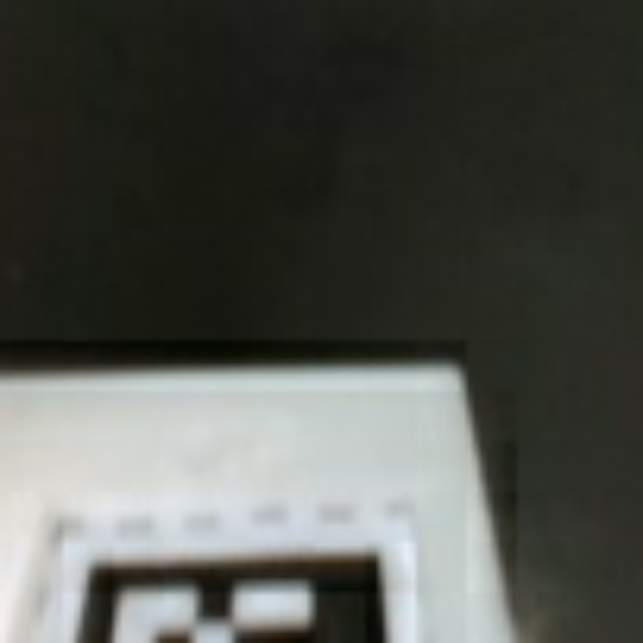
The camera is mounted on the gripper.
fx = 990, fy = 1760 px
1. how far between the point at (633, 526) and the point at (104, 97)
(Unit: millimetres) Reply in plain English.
80 millimeters
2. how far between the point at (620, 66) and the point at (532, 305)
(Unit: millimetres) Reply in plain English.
21 millimeters
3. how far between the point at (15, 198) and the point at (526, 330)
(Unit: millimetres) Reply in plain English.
69 millimeters
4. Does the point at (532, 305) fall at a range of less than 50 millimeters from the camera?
Nope.
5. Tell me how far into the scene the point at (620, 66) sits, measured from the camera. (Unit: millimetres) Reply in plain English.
It's roughly 128 millimeters from the lens.
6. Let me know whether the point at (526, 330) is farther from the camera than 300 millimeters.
Nope.
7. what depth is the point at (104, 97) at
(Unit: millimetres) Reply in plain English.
I'd say 128 millimeters.
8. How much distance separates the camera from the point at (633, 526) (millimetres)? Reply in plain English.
Looks like 141 millimeters.
